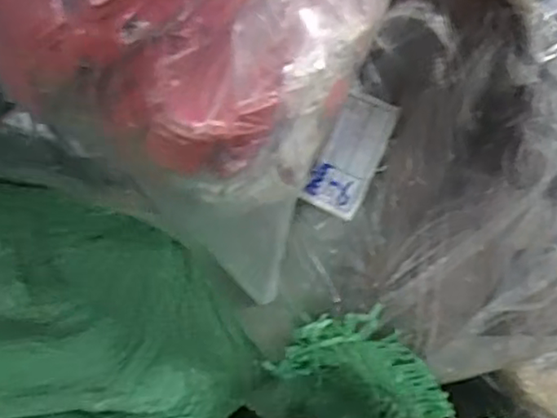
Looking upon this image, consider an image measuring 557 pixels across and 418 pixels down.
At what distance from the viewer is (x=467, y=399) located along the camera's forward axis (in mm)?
493

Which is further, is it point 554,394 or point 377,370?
point 554,394

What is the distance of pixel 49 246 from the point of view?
456 mm

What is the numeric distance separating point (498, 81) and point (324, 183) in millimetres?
117

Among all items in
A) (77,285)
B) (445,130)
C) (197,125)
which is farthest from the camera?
(77,285)

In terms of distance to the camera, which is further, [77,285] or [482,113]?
[77,285]

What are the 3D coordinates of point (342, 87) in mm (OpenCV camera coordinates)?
(34, -65, 338)

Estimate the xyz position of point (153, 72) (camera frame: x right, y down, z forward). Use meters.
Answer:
(-0.057, -0.063, 0.292)

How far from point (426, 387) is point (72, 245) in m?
0.260

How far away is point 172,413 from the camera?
0.440 metres

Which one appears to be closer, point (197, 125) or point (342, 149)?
point (197, 125)

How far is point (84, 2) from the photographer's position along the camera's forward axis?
267 millimetres

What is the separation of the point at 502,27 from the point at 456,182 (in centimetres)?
9.5

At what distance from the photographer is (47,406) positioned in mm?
404

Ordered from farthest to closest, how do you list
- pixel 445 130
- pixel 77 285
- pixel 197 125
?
pixel 77 285, pixel 445 130, pixel 197 125

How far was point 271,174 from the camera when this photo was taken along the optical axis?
1.063 ft

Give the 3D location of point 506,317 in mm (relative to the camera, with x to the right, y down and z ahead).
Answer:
(140, 65, 401)

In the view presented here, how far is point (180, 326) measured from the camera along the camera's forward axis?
46.3 centimetres

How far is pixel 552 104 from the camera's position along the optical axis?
37.3cm

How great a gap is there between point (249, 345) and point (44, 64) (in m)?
0.275

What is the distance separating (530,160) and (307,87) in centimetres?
14.9

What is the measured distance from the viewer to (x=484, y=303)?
1.311 feet

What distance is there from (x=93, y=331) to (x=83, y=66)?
20.3cm
